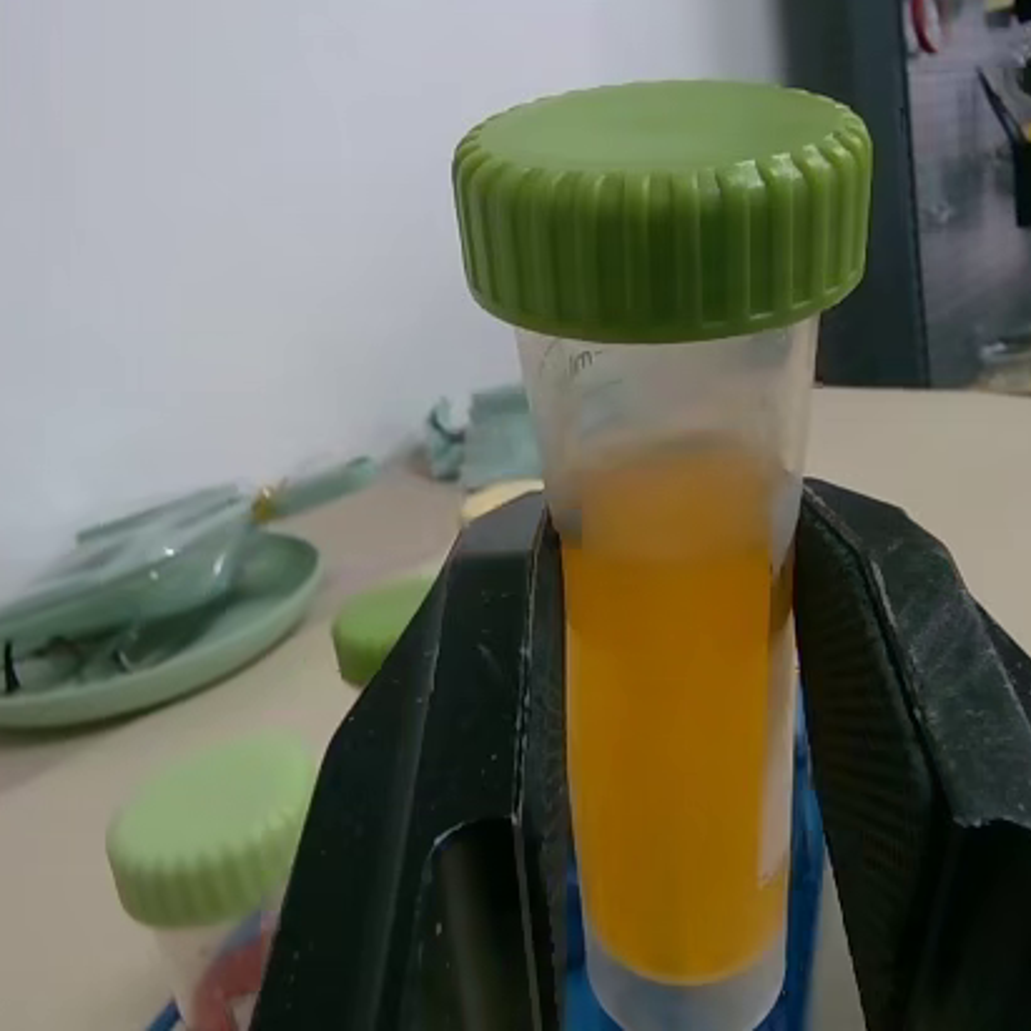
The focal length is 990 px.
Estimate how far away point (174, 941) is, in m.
0.156
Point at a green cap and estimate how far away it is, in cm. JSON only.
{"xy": [650, 209], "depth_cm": 6.7}
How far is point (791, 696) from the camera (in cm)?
10.2
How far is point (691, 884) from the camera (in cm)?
10.4
